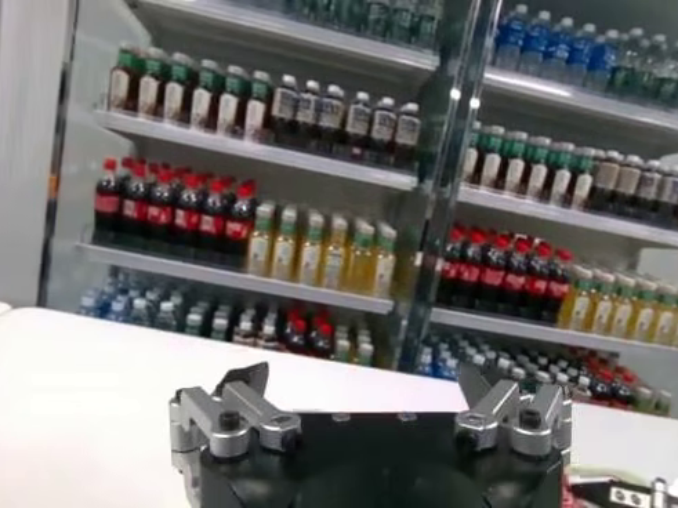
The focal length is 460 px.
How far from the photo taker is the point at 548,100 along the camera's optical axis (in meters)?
1.33

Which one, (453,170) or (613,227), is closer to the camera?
(453,170)

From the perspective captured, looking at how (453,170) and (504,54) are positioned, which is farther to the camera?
(504,54)

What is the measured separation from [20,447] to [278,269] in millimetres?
973

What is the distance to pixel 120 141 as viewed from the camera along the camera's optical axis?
4.712 ft

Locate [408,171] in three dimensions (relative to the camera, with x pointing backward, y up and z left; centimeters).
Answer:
(-130.5, 23.4, -19.7)

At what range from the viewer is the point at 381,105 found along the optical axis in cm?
128.9

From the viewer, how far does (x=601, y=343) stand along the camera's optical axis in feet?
4.52

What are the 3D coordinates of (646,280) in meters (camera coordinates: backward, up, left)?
(-1.406, -0.084, -0.957)

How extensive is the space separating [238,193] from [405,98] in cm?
62.8

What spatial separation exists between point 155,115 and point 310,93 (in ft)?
1.40

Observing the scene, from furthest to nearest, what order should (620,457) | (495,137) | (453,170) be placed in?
(495,137) > (453,170) > (620,457)

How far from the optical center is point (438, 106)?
1.23 m

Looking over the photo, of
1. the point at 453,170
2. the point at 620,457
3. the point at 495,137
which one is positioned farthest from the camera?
the point at 495,137

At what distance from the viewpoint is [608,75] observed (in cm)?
136.1

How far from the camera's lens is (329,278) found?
4.254ft

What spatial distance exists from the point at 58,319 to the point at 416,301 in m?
0.88

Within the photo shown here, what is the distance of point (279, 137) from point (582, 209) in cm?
92.5

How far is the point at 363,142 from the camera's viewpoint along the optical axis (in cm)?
129.9

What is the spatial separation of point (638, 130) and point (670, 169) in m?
0.17

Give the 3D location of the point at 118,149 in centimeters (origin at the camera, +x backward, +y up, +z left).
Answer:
(-142.4, 32.6, 69.3)

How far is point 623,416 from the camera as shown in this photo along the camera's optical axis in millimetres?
602
